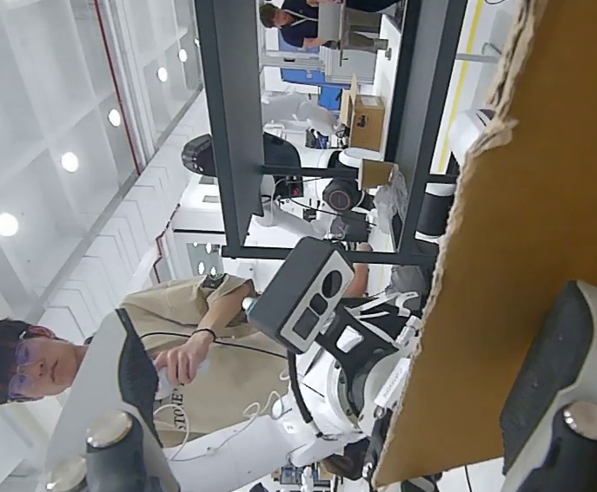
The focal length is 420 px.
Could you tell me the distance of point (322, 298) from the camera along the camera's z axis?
24.9 cm

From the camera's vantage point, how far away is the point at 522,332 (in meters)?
0.115

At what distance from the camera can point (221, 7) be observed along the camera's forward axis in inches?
24.02

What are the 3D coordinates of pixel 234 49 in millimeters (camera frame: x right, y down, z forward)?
(-97, -304, 689)

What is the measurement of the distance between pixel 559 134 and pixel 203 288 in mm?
901

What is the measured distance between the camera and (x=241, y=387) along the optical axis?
84.9 cm

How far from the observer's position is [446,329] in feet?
0.379

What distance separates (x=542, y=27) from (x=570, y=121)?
0.82 inches

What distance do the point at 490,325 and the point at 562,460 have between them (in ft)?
0.192

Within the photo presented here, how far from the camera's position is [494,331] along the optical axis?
115 mm

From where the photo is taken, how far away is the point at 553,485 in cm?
5.5

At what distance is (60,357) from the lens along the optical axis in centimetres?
99.2

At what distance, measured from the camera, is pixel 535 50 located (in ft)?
0.241

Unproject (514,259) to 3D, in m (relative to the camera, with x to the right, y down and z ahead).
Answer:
(0.056, 0.005, 0.100)

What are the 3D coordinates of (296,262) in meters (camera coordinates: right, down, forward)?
(0.001, 0.013, 0.249)
